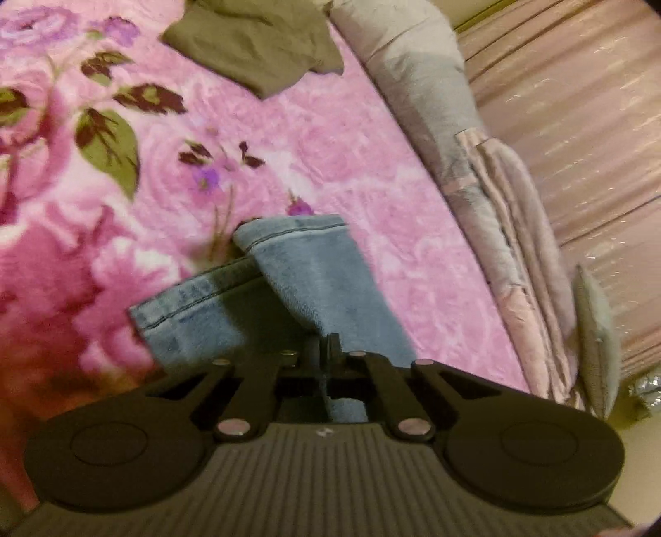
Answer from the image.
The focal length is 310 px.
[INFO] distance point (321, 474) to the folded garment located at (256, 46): 411 millimetres
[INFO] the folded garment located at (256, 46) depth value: 304 millimetres
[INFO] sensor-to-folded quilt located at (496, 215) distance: 569 millimetres
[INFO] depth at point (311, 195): 293 millimetres
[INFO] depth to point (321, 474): 47 millimetres
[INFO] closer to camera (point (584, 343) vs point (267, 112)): Point (267, 112)
